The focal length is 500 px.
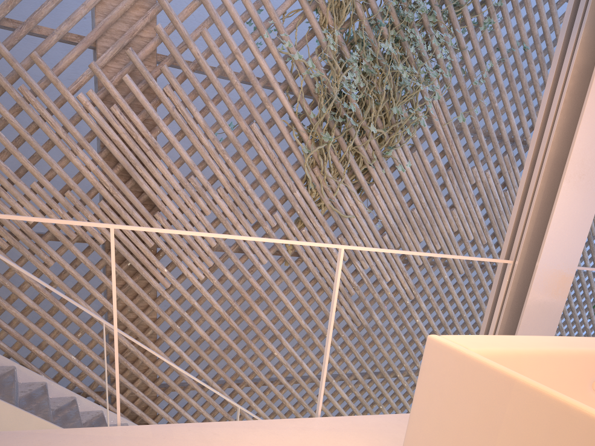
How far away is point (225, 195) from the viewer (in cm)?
269

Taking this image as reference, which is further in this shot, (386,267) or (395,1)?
(386,267)

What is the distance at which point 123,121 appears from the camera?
2470 millimetres

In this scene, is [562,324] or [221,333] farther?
[562,324]

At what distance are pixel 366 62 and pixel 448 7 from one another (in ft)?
1.81

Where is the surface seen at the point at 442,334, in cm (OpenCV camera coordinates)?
(104, 75, 354)

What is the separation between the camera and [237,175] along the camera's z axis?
2716 millimetres

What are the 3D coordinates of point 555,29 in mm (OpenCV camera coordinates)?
(1504, -1038, 3545)

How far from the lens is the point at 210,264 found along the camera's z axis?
2.67m

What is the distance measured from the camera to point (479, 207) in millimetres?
3450

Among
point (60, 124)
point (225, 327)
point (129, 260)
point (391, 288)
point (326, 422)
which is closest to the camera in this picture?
point (326, 422)

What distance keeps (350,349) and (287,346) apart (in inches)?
18.2

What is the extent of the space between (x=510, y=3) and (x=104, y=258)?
3.99 m

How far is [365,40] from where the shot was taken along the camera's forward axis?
116 inches

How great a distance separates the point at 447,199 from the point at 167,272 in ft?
5.99

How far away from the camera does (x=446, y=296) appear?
11.5 feet

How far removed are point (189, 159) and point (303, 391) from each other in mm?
2711

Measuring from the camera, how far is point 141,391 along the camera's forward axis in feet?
8.41

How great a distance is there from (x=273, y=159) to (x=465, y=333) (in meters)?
1.92

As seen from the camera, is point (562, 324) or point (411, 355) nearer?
point (411, 355)

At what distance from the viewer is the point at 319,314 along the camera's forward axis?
4549 mm

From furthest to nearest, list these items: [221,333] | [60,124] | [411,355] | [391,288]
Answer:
[391,288], [60,124], [411,355], [221,333]

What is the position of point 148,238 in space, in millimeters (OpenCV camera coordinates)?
(-713, 75, 2538)
